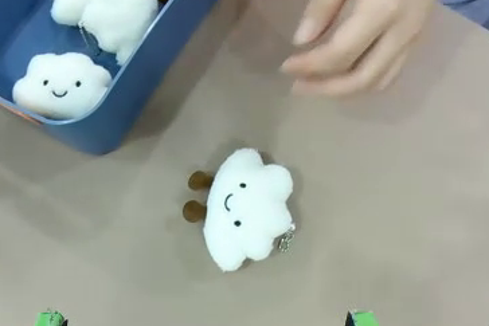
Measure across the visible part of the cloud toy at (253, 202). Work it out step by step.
Real span ≈ 8.6 cm
Endpoints: (203, 230), (293, 181)
Span in pixels = √((293 − 203)² + (230 − 181)²) = 102 px
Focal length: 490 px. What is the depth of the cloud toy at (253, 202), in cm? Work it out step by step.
Distance from the camera = focal length × real span / span in pixels = 490 × 8.6 / 102 = 41.3 cm
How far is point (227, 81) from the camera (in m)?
0.47
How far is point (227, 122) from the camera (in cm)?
46.1
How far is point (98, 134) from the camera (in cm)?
41.3
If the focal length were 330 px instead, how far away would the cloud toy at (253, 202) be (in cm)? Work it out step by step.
Distance from the camera = focal length × real span / span in pixels = 330 × 8.6 / 102 = 27.8 cm
